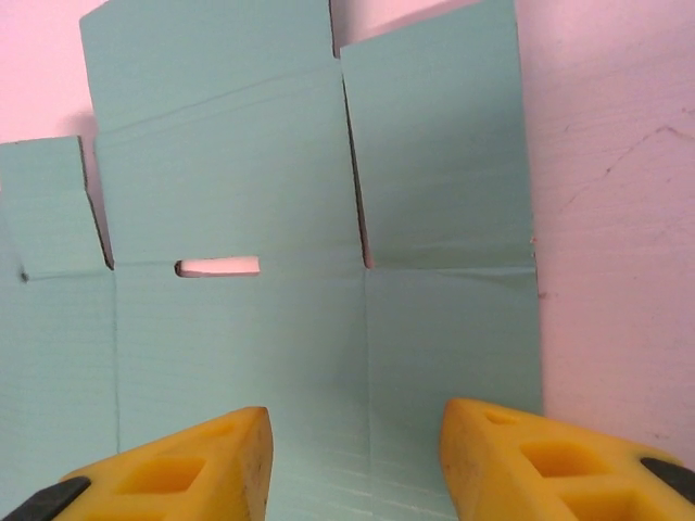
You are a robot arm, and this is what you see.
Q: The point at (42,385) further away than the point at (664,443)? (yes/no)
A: Yes.
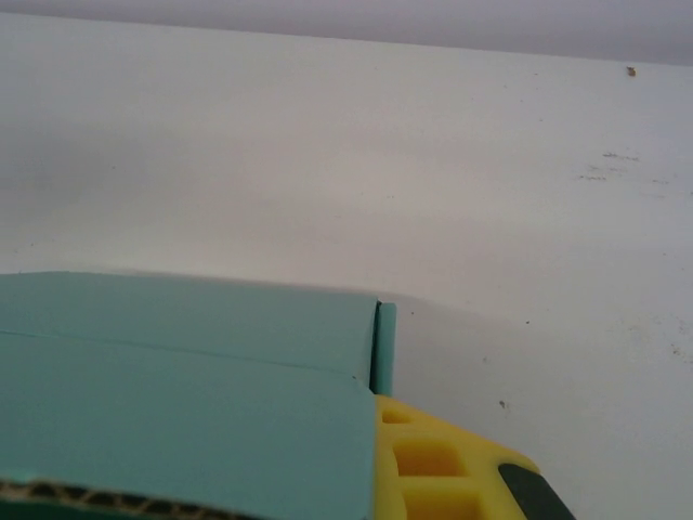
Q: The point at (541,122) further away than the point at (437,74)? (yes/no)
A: No.
